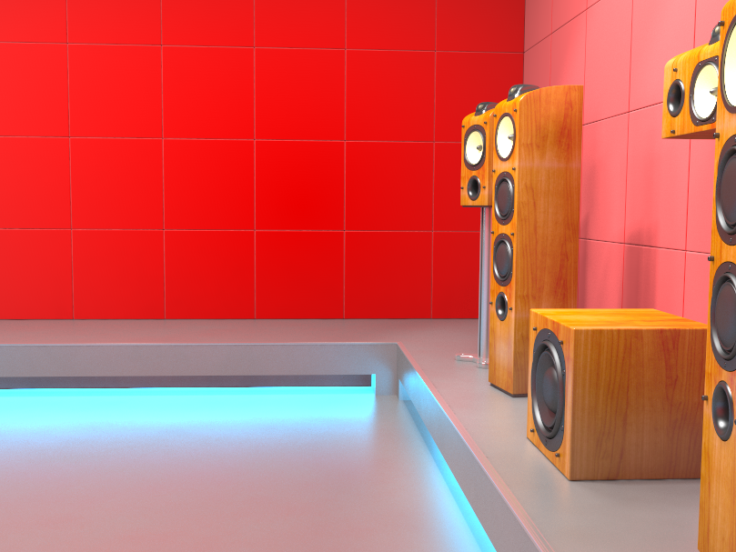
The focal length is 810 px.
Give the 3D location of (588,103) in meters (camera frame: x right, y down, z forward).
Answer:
(0.95, -0.75, 3.51)

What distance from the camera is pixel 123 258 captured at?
4439mm

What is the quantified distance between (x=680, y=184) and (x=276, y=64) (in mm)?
2483

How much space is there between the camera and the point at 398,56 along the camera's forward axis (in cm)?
446

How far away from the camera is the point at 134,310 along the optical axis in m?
4.47

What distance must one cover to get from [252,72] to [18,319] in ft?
6.15

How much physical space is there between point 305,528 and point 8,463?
46.6 inches

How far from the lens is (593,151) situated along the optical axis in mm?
3441

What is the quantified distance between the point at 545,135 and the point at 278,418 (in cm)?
159

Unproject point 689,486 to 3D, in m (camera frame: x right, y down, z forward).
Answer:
(0.74, 0.48, 1.87)

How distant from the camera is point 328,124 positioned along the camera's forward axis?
447cm

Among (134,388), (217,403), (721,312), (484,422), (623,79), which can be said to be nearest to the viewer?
(721,312)

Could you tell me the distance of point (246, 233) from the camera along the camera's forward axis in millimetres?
4482

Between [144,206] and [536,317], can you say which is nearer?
[536,317]

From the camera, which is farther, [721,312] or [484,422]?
[484,422]

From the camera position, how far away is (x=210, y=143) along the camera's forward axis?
4.42 m

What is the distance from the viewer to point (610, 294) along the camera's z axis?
3248 millimetres

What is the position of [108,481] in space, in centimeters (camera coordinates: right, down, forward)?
(-83, 66, 258)

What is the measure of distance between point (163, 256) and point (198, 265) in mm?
200

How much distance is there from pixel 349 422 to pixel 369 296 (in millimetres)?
1338

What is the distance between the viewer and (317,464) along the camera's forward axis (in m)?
2.78

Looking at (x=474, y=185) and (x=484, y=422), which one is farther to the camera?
(x=474, y=185)

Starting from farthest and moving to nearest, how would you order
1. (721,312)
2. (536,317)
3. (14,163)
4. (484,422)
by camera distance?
1. (14,163)
2. (484,422)
3. (536,317)
4. (721,312)
